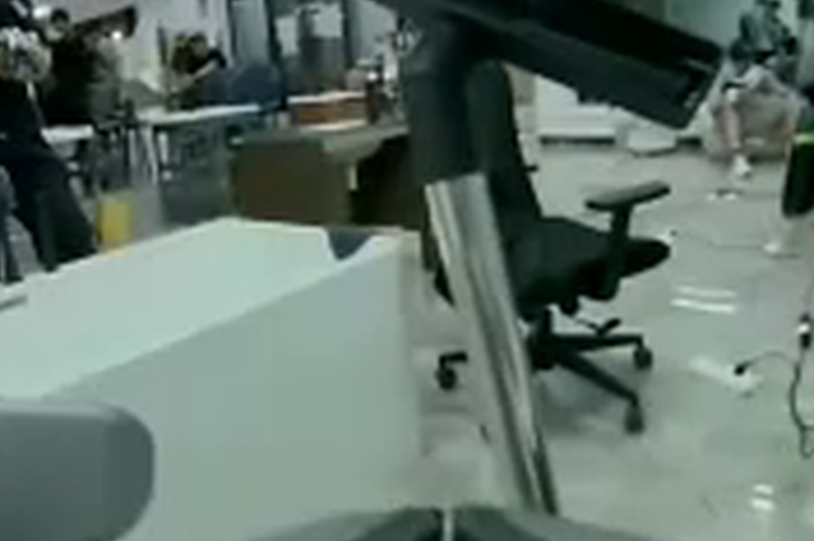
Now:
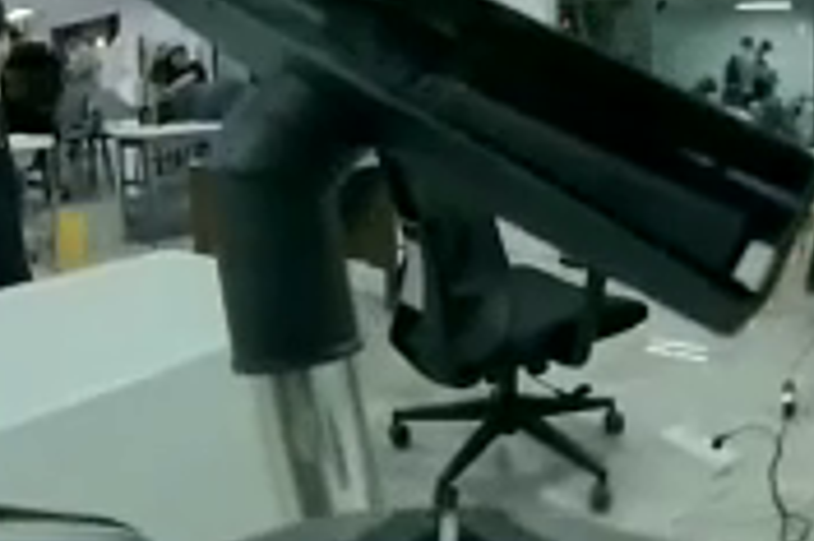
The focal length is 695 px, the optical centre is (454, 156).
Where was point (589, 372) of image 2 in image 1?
[618, 307]
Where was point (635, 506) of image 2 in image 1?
[665, 428]
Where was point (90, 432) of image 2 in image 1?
[185, 368]
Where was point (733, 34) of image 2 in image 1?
out of view
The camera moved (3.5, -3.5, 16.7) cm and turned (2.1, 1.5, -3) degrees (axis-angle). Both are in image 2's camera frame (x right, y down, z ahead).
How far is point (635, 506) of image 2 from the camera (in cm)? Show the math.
In image 1: (665, 428)
Lens distortion: too large to triangulate
Depth by eye ≈ 152.4 cm
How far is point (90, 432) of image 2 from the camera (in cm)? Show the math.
In image 1: (185, 368)
Lens distortion: too large to triangulate
Depth by eye ≈ 95.9 cm
